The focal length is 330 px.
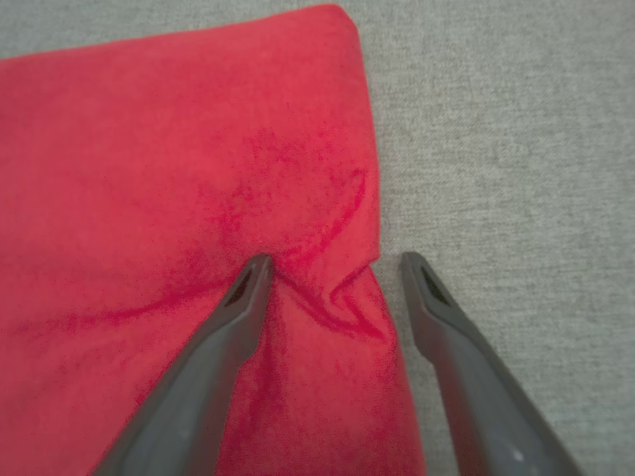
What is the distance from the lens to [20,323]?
10.6 centimetres

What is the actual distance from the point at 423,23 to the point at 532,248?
9.0 cm

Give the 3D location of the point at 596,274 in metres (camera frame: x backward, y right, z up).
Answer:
(-0.092, 0.082, -0.011)

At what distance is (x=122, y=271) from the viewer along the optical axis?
10.4cm

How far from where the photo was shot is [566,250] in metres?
0.095

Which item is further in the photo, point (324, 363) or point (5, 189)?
point (5, 189)

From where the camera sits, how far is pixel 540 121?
10.5 cm

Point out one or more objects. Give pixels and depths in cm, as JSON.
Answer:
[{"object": "garment", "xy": [131, 166], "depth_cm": 11.1}]

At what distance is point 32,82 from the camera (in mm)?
123

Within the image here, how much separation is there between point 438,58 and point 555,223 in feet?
0.227

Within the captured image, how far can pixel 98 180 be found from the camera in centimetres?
11.1

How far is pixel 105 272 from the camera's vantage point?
0.105m

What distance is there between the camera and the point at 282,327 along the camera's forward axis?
0.096 m

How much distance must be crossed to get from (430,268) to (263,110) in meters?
0.073

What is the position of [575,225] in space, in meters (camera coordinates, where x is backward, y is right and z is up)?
(-0.096, 0.078, 0.004)

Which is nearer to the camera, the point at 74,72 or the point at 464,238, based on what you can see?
the point at 464,238

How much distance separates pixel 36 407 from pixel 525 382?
14.6 cm
